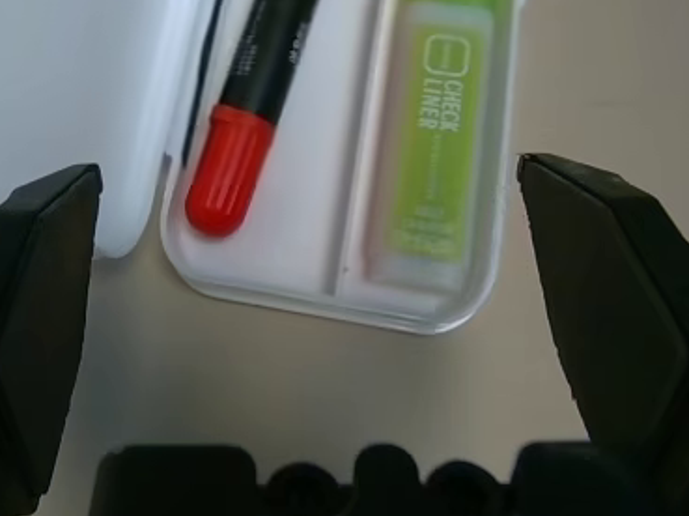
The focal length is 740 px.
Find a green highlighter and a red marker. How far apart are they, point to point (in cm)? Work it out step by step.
Green highlighter: pixel (452, 90), depth: about 20.0 cm
Red marker: pixel (266, 64), depth: about 19.5 cm
Difference across the image: about 5.1 cm
Depth difference = 20.0 - 19.5 = 0.5 cm
Distance = sqrt(difference across the image^2 + depth difference^2) = sqrt(5.1^2 + 0.5^2) = 5.1 cm
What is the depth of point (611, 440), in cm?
9.0
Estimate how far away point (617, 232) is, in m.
0.092
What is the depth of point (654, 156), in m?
0.198
